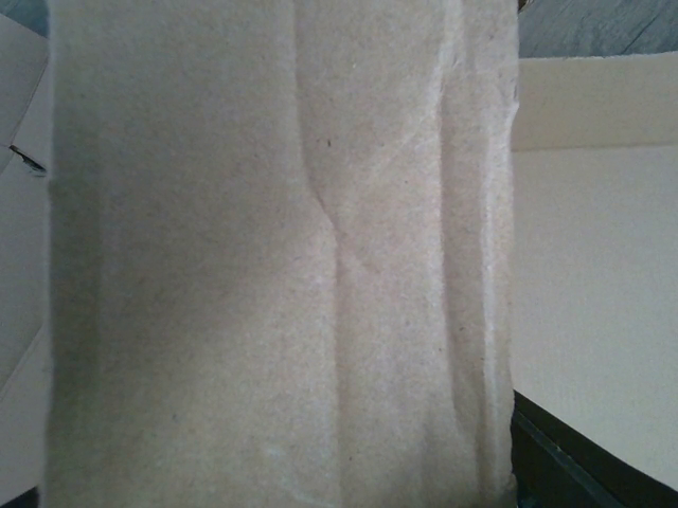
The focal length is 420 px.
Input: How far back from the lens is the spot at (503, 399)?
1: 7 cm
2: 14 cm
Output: 1
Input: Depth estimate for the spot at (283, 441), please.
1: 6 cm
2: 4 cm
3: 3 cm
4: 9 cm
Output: 1
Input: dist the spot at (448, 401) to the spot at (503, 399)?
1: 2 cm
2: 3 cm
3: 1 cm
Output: 3
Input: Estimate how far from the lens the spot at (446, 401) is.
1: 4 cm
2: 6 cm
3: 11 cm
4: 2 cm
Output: 2
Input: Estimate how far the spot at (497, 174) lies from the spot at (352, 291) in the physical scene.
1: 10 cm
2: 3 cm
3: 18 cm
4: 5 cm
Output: 2
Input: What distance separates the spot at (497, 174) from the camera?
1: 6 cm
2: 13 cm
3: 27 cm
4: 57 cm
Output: 1
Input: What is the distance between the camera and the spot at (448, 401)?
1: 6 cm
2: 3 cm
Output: 1
